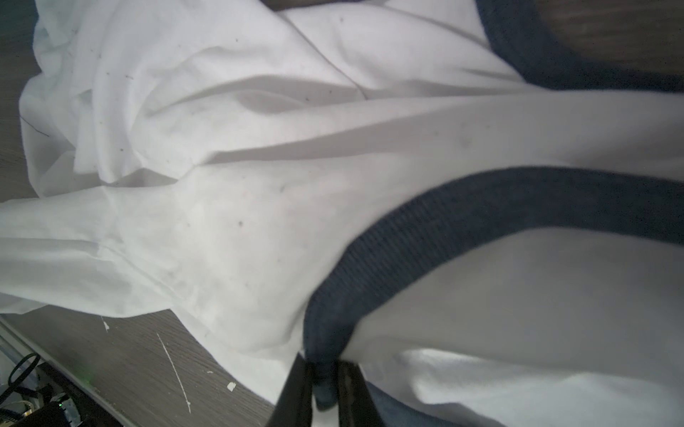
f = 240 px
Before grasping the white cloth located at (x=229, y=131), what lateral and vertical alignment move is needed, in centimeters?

Left by 4.8 centimetres, then up by 6.9 centimetres

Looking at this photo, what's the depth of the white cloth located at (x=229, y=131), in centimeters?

11.8 centimetres

